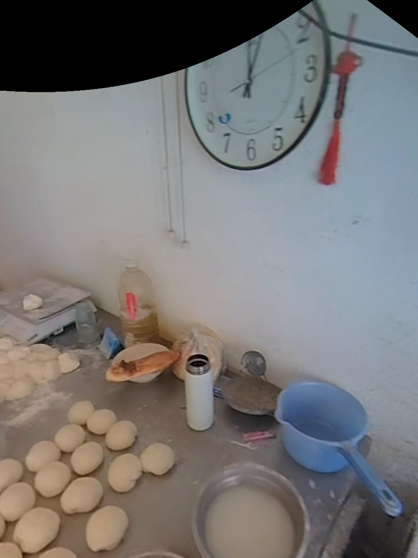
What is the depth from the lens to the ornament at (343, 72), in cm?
61.5
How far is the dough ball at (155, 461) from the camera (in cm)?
74.4
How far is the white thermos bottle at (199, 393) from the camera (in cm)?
82.2
